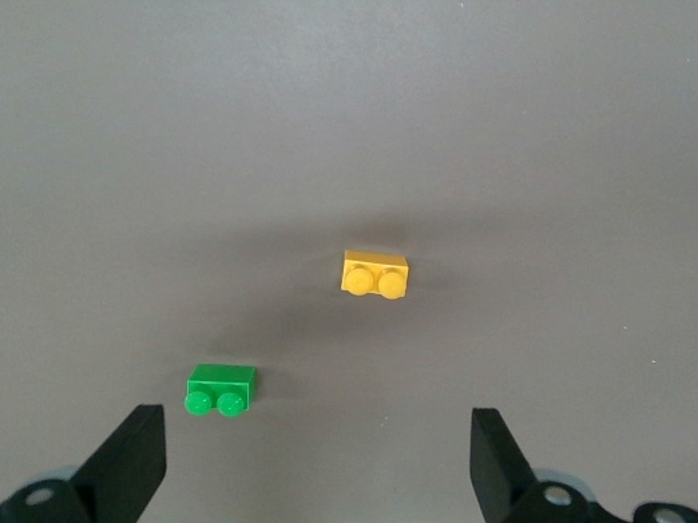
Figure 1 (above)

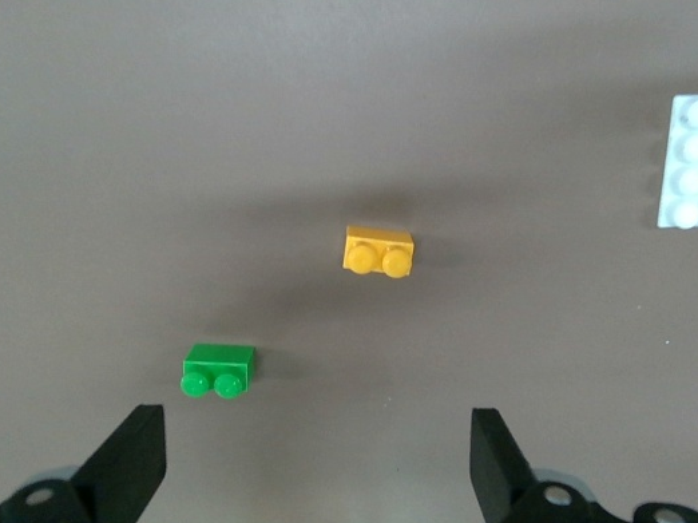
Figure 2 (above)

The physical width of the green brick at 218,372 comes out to 3 inches.
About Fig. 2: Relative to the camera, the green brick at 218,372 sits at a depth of 20 inches.
